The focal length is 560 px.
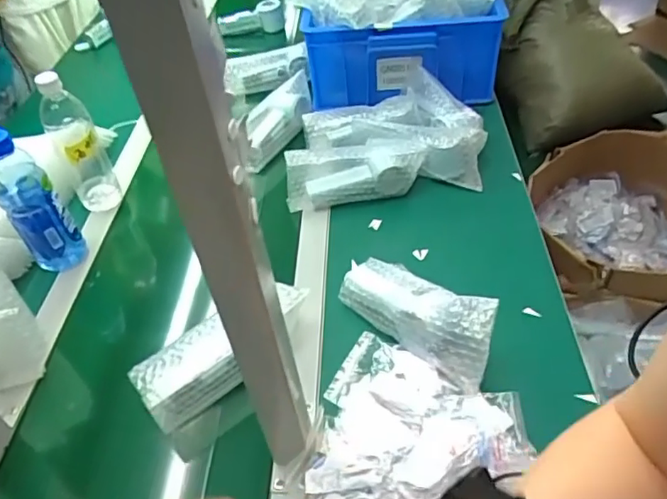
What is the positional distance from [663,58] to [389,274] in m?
2.19

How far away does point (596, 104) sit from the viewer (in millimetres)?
2009

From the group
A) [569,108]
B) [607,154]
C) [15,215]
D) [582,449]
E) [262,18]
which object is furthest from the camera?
[569,108]

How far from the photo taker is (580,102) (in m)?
1.98

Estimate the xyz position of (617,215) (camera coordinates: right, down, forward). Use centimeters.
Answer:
(73.4, -8.9, 145.8)

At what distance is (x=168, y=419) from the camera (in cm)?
60.6

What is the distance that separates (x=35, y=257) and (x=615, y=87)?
1.99 meters

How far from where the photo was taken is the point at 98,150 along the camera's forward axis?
0.84m

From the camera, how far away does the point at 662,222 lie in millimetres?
1556

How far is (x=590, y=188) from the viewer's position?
1.52 m

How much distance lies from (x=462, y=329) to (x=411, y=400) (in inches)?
3.52

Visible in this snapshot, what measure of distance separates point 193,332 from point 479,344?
1.028 ft

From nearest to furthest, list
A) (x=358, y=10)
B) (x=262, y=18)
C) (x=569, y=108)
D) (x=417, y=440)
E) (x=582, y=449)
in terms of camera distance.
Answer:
(x=582, y=449)
(x=417, y=440)
(x=358, y=10)
(x=262, y=18)
(x=569, y=108)

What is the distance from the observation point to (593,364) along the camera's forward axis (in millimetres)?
1070

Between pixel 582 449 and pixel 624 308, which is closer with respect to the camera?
pixel 582 449

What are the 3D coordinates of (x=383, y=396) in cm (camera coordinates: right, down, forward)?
(5.2, 15.4, 59.1)

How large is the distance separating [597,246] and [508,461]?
1059mm

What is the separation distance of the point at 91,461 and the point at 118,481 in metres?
0.05

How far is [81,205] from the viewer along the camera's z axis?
2.988ft

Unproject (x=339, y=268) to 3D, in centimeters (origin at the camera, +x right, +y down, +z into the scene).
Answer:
(0.9, 2.8, 83.2)

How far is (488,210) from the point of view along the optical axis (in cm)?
84.3

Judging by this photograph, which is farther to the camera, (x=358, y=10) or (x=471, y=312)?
(x=358, y=10)

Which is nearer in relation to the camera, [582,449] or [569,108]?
[582,449]
